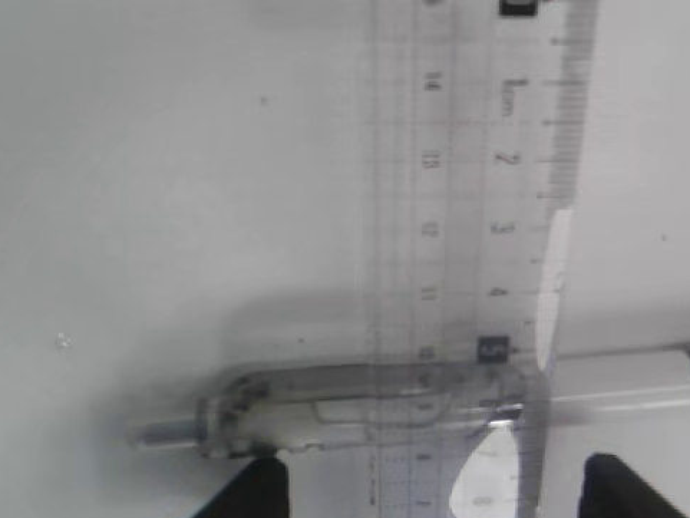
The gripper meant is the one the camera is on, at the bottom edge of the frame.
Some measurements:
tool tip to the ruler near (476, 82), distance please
0.069m.

